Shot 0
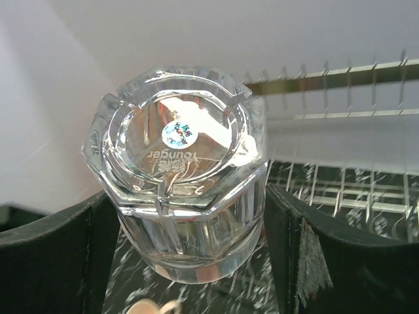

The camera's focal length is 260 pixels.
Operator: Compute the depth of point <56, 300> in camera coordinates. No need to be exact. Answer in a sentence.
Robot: Along the camera's viewing axis, point <56, 300> is 3 inches out.
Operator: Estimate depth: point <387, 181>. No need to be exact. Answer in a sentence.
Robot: The distance from the camera to point <387, 181> is 24 inches.
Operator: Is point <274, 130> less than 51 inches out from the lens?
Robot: yes
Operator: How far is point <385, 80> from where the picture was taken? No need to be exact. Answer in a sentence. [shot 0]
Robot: The estimated depth of point <385, 80> from the camera is 13 inches.
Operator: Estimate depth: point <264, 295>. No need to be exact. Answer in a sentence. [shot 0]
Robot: The distance between the lens and point <264, 295> is 22 inches.
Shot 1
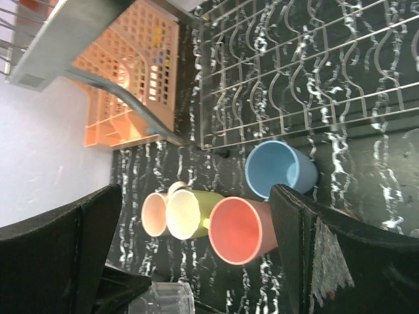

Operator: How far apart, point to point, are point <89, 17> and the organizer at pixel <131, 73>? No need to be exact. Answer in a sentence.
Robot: The straight-line distance between point <89, 17> and the organizer at pixel <131, 73> is 21 inches.
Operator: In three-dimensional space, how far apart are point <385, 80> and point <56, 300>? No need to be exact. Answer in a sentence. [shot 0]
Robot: The straight-line distance between point <385, 80> and point <56, 300> is 16 inches.
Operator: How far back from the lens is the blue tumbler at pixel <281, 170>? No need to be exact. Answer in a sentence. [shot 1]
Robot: The depth of the blue tumbler at pixel <281, 170> is 16 inches.
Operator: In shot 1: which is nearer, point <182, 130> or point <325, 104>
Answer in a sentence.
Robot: In the depth comparison of point <182, 130> and point <325, 104>, the closer one is point <325, 104>.
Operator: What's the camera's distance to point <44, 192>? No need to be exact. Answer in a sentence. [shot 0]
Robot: The distance from the camera to point <44, 192> is 29 inches.
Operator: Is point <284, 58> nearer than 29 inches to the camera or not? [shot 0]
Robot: yes
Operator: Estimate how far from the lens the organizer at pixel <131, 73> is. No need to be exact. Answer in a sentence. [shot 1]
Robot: The z-distance from the camera to the organizer at pixel <131, 73> is 27 inches.
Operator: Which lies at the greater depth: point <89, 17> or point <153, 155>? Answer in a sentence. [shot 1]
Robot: Depth comparison of point <89, 17> and point <153, 155>: the farther is point <153, 155>.
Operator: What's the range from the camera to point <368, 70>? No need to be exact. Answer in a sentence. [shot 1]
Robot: From the lens, point <368, 70> is about 15 inches away.
